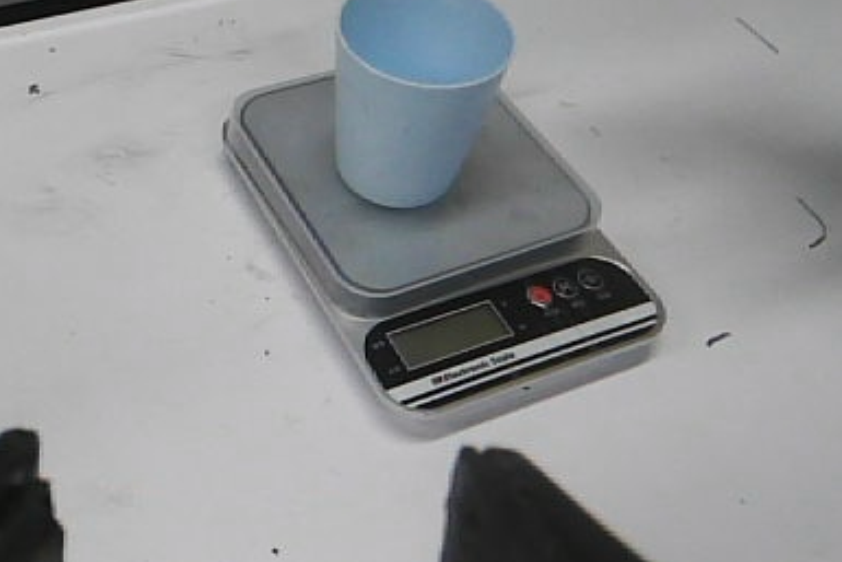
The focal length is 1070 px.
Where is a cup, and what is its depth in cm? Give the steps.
Pixel: (425, 51)
Endpoints: (335, 89), (494, 96)
Apparent span = √((494 − 335)² + (96 − 89)²) = 159 px
Actual span ≈ 6.7 cm
Depth = focal length × actual span ÷ apparent span = 1070 × 6.7 ÷ 159 = 45.1 cm
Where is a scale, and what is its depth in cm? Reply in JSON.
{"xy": [482, 302], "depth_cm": 48.2}
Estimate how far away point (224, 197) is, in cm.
54.7
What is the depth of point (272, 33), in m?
0.643
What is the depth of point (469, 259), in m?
0.481
